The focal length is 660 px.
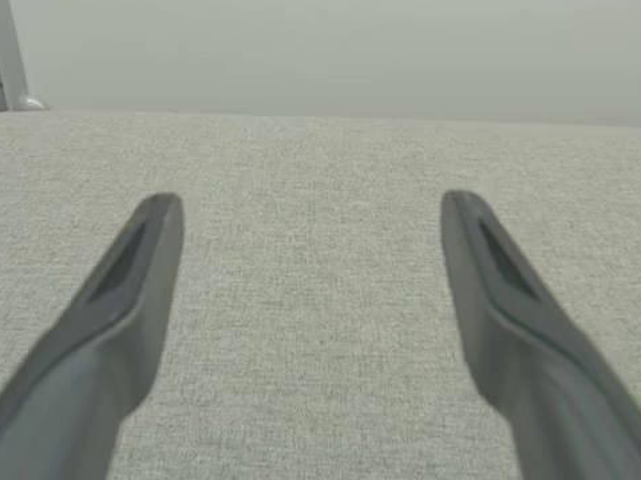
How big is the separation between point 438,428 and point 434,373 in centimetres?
2.4

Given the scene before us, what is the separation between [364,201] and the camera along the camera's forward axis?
1.160 feet

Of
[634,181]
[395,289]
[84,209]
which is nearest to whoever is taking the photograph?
[395,289]

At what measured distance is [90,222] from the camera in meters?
0.332

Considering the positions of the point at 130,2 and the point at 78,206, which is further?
the point at 130,2

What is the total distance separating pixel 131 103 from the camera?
71.0cm

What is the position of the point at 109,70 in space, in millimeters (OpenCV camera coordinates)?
(-232, -186, 686)

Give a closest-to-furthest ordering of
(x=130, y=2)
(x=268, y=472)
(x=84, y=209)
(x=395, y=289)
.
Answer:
(x=268, y=472) < (x=395, y=289) < (x=84, y=209) < (x=130, y=2)

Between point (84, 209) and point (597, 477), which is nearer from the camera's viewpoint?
point (597, 477)

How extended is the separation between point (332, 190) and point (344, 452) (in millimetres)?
162

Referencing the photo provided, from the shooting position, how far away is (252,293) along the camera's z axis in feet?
0.965

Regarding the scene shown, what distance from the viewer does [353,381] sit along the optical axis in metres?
0.259

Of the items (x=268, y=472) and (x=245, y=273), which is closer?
(x=268, y=472)

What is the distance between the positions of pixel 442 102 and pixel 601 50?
16.0 centimetres

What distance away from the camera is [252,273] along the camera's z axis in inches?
11.97

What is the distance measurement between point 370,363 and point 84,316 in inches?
7.73

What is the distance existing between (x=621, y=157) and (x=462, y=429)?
0.819 ft

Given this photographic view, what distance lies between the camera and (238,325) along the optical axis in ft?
0.914

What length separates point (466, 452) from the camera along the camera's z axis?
23.8 centimetres

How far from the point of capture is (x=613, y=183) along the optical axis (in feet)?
1.247

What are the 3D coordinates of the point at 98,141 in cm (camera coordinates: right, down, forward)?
(-14.4, -6.5, 41.1)

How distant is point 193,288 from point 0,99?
1160 mm

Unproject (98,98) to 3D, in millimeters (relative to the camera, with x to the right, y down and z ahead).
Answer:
(-251, -161, 710)
